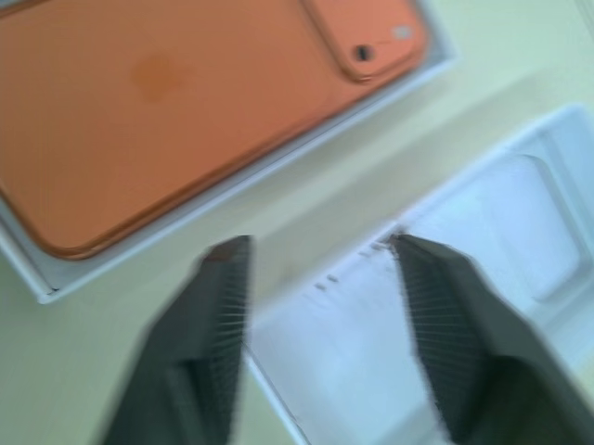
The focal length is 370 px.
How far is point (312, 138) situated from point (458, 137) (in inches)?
3.33

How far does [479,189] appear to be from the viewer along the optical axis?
185mm

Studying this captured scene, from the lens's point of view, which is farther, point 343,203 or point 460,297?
point 343,203

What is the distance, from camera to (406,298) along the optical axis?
0.10 metres

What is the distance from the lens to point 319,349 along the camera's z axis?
158 mm

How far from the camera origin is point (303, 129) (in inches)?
5.59

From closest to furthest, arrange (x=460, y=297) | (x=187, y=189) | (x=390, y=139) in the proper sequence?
(x=460, y=297) → (x=187, y=189) → (x=390, y=139)

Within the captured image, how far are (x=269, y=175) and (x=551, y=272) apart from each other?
161 mm

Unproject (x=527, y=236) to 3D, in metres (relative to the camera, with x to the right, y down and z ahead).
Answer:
(0.125, 0.008, 0.192)

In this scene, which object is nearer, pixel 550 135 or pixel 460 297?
pixel 460 297

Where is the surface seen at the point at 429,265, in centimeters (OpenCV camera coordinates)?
(3.0, 1.0, 8.0)

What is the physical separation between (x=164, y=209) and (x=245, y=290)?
0.165ft

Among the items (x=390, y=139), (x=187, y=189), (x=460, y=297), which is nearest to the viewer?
(x=460, y=297)

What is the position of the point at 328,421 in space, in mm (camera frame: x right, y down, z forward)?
(16, 87, 158)

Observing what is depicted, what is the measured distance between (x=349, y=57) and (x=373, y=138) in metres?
0.04

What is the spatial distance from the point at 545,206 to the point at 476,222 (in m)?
0.05

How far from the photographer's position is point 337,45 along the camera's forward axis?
0.14m

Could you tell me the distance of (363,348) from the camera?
0.16 m

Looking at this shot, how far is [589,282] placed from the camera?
19.1 centimetres

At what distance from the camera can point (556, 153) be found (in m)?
0.20

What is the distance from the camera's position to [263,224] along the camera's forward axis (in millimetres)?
158

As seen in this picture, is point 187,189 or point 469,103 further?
point 469,103

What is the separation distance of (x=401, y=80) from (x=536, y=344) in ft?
0.44
